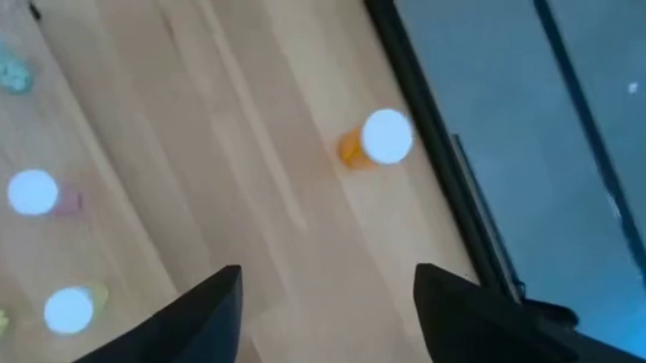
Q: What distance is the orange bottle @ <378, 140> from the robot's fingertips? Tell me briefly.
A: roughly 24.7 centimeters
